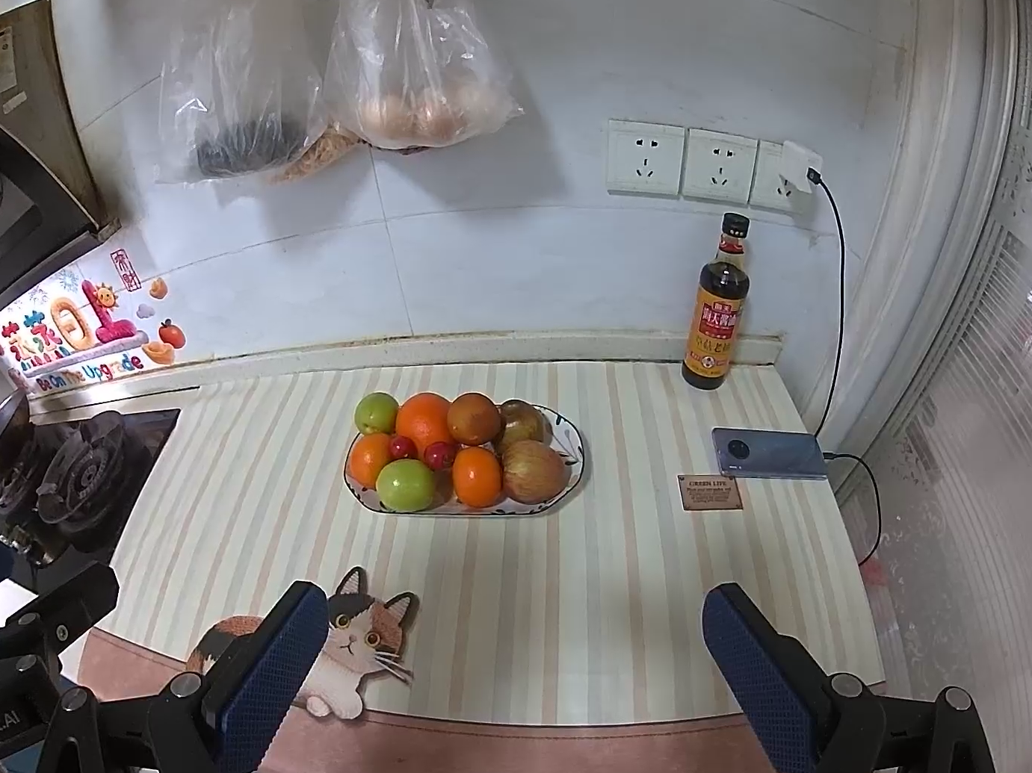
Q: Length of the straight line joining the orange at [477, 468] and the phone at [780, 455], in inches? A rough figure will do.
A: 15 inches.
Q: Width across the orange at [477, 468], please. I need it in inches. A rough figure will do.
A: 2 inches.
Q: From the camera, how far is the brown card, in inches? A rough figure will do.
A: 19 inches.
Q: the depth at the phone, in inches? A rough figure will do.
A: 20 inches.
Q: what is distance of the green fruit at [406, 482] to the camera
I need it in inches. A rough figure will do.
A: 18 inches.
